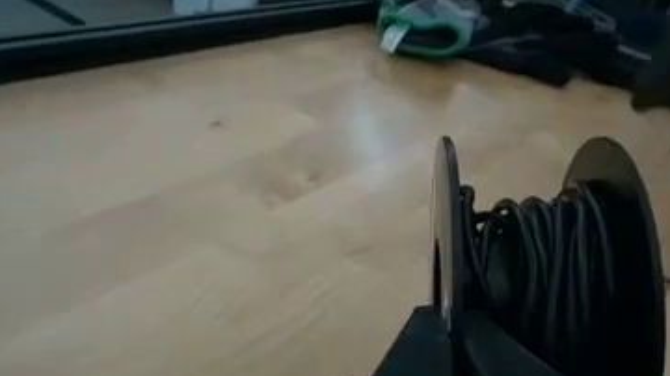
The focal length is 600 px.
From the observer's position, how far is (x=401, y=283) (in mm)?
260

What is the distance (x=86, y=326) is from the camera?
0.211 m

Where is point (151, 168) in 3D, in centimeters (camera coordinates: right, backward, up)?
(-8.7, -30.4, 0.9)

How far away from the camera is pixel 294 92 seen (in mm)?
417

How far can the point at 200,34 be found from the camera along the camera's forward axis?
44.5 centimetres

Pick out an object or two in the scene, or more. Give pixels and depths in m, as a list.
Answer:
- spool (557,296): 0.115 m

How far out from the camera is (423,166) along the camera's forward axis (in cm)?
35.9

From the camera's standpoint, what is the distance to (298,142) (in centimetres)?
35.7

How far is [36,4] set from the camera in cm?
267.6

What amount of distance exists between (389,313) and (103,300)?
108 mm

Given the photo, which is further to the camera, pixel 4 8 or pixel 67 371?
pixel 4 8

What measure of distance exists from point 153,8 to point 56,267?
9.583 feet

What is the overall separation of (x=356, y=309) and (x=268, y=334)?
3.8cm

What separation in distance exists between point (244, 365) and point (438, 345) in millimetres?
135

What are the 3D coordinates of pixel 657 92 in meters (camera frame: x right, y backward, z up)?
(0.090, -0.161, 0.027)

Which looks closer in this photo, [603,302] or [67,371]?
[603,302]

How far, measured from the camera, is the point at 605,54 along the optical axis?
1.929 feet

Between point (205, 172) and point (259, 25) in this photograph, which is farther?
point (259, 25)
